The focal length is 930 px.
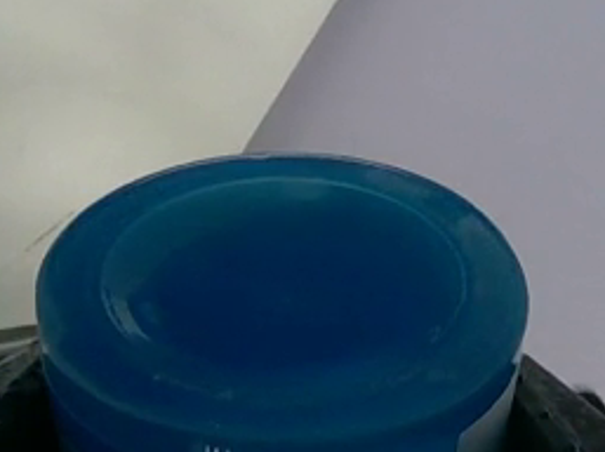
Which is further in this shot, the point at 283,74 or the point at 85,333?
the point at 283,74

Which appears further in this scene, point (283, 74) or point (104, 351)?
point (283, 74)

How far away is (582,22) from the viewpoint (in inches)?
28.89

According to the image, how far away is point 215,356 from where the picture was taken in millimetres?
104

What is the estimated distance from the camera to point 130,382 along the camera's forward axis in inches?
3.97

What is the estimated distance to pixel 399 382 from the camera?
0.103 m

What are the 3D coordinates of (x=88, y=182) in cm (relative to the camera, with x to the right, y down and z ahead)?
(-12.6, -2.5, 54.9)

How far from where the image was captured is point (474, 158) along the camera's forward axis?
2.476 ft

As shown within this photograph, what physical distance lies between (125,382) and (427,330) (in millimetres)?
35

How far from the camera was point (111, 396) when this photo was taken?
10.0 centimetres

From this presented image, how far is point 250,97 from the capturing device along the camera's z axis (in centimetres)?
70.2

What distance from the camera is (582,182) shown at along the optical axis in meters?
0.732

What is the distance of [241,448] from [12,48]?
1.153ft

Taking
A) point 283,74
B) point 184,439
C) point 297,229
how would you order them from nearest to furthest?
point 184,439, point 297,229, point 283,74

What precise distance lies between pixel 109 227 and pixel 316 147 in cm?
67.1

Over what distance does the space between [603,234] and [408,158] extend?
0.551 ft

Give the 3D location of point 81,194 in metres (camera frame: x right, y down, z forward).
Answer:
(-0.131, -0.019, 0.551)

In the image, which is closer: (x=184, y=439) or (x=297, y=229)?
(x=184, y=439)

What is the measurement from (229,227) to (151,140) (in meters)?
0.481

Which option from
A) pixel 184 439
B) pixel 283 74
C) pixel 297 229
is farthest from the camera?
pixel 283 74

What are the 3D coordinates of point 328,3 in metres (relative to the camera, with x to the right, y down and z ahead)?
(0.020, -0.174, 0.730)

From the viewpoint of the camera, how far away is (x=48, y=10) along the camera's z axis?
0.417 m

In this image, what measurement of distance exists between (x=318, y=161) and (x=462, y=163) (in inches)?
25.05
